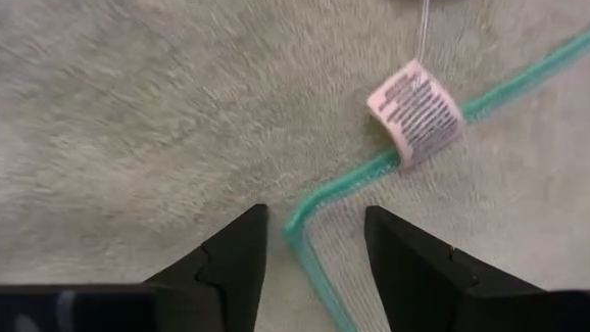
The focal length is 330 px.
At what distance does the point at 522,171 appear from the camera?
0.14m

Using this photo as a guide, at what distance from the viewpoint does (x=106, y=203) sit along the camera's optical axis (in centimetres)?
10.3

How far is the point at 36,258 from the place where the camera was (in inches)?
4.10

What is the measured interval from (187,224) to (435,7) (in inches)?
4.28

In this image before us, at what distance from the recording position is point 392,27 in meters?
0.10

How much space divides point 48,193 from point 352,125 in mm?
98

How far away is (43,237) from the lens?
10.2 cm

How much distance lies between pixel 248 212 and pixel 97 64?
2.29 inches

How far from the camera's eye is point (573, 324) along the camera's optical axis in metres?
0.04

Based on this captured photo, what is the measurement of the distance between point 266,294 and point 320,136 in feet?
0.22

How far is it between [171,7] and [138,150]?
0.04m

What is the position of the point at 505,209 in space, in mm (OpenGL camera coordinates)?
(94, -20, -147)

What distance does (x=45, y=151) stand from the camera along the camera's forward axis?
0.308 feet

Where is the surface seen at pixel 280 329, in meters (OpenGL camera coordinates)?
(-0.006, -0.069, -0.140)

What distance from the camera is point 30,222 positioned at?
0.10 m

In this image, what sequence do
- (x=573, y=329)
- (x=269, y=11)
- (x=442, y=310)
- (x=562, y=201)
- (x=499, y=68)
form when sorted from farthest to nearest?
(x=562, y=201) → (x=499, y=68) → (x=269, y=11) → (x=442, y=310) → (x=573, y=329)

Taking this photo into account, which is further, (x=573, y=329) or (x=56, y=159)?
(x=56, y=159)

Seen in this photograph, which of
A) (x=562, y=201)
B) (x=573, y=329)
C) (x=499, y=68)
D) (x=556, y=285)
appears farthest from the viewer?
(x=556, y=285)

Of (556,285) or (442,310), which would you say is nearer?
(442,310)

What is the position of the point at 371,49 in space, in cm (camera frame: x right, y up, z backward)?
(2.4, 3.7, -10.6)

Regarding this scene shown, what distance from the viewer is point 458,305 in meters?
0.06

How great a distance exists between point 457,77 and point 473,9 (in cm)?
2.2

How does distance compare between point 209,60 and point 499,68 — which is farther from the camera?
point 499,68
